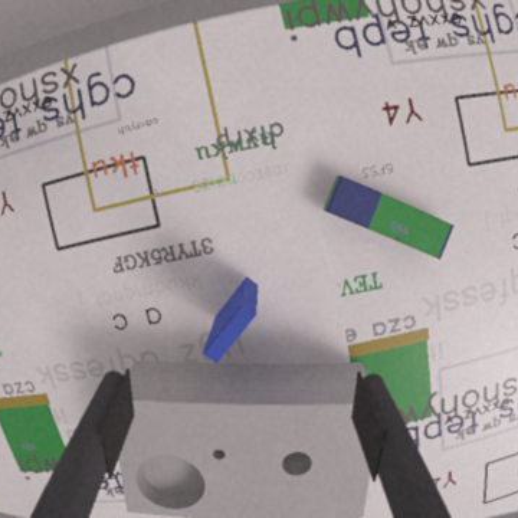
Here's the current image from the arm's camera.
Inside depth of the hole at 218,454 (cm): 0.6
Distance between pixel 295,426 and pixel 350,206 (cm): 10.3
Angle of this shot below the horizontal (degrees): 80
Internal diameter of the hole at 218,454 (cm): 0.6
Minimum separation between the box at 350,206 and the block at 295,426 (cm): 6.7
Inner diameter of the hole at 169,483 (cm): 3.5
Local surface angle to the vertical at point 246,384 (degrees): 0
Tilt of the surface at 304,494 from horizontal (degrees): 0
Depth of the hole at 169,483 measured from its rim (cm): 1.2
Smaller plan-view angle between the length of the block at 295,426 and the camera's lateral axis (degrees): 0
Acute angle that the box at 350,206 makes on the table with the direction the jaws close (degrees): 20
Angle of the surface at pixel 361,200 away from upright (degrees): 90
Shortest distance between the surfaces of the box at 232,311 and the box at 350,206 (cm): 4.9
